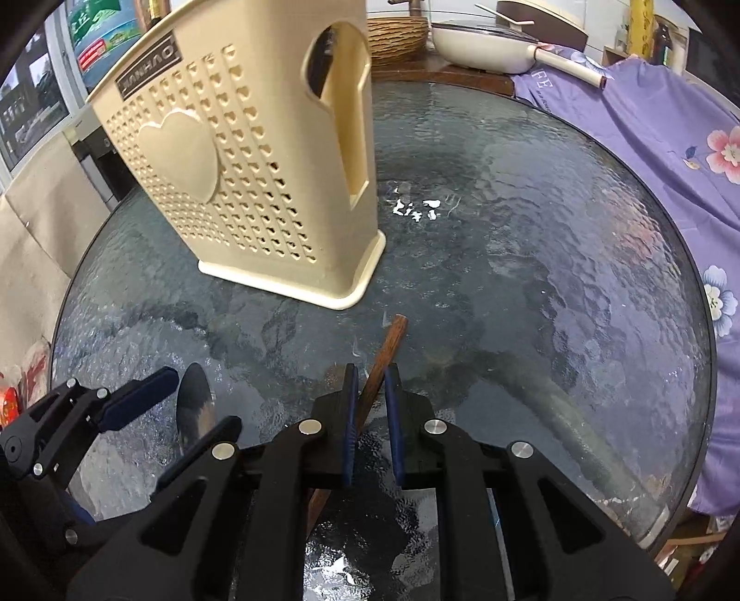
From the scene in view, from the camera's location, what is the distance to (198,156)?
8.8cm

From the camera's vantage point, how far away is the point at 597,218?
0.598 ft

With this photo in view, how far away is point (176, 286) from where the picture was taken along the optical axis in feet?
0.616

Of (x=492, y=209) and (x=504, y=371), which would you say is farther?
(x=492, y=209)

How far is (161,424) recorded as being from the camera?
0.126 meters

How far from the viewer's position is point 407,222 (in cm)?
19.4

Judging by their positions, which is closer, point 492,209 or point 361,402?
point 361,402

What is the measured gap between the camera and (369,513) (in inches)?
3.87

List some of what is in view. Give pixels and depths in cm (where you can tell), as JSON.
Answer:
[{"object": "spoon", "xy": [194, 402], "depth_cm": 13.4}, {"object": "purple floral cloth", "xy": [670, 138]}, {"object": "brown wooden chopstick", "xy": [383, 361]}, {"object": "cream pan", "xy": [490, 50]}]

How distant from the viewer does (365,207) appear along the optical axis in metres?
0.136

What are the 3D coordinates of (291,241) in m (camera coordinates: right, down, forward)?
(-0.035, -0.025, 0.122)

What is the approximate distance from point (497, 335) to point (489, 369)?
2.0cm

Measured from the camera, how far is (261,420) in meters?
0.127

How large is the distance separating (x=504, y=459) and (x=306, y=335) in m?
0.117

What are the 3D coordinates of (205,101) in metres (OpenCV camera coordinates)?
(-0.053, -0.064, 0.064)

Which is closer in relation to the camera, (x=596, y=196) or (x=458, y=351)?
(x=458, y=351)

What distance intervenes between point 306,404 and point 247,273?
90 millimetres

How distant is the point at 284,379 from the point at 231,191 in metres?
0.095
